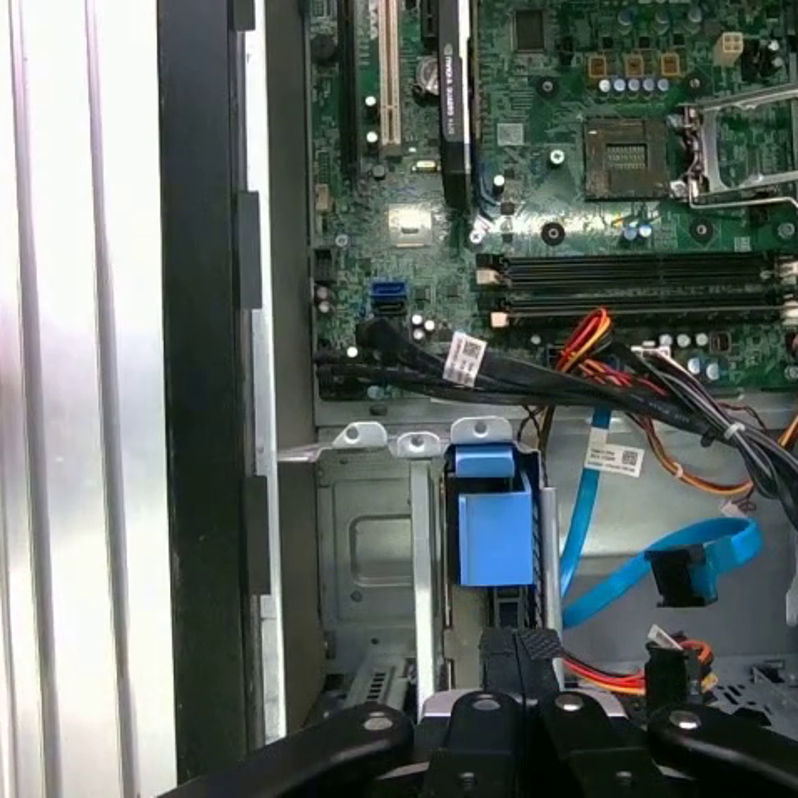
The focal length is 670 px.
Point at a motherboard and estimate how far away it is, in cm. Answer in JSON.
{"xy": [505, 151], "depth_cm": 33.2}
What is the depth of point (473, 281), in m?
0.330
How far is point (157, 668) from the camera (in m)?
0.345
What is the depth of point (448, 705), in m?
0.119
